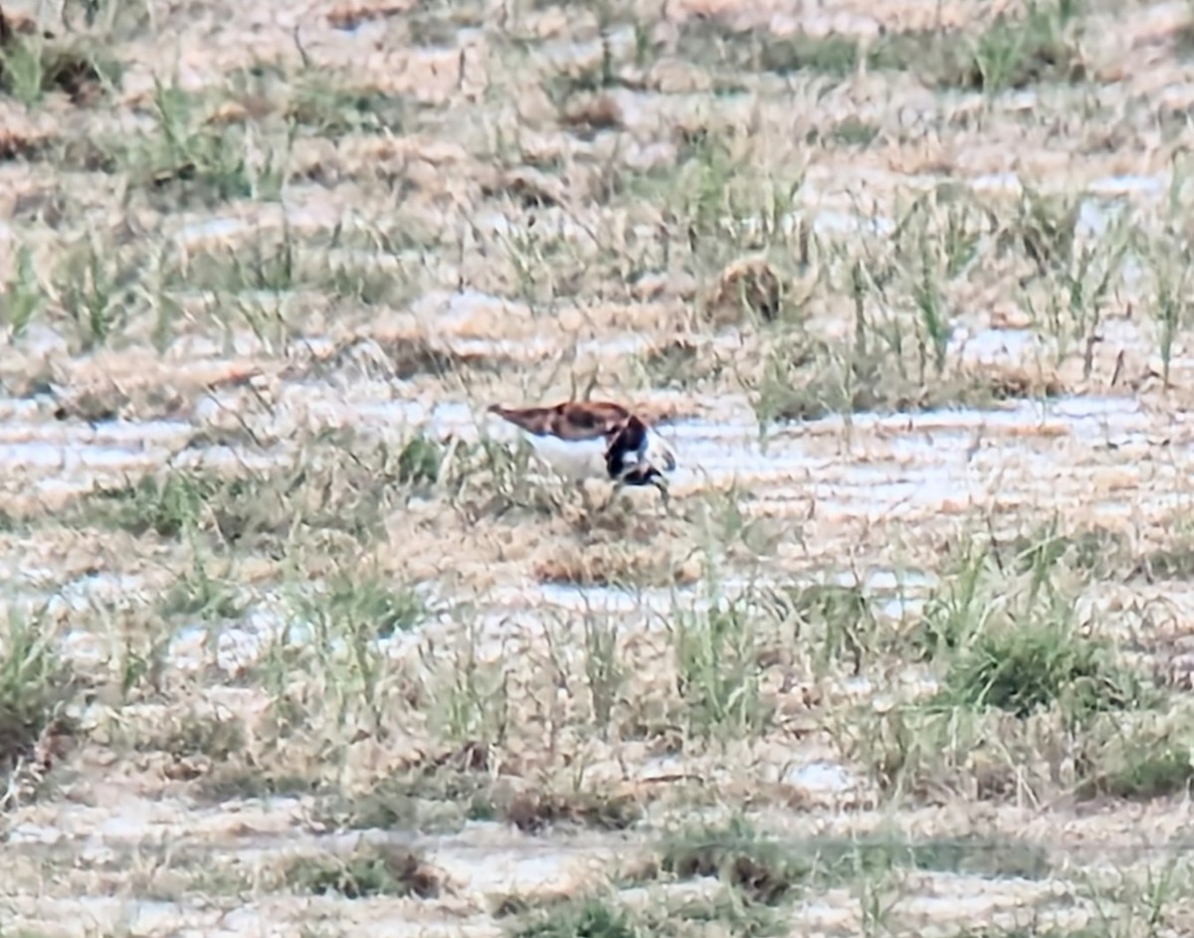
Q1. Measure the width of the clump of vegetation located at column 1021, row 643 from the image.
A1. 0.23 m

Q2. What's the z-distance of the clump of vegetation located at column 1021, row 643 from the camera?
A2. 2.78 m

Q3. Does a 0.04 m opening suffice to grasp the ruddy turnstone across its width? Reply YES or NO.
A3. NO

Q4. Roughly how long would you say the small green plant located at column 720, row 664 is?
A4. 0.15 m

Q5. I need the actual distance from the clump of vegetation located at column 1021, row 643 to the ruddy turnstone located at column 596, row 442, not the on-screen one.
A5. 0.45 m

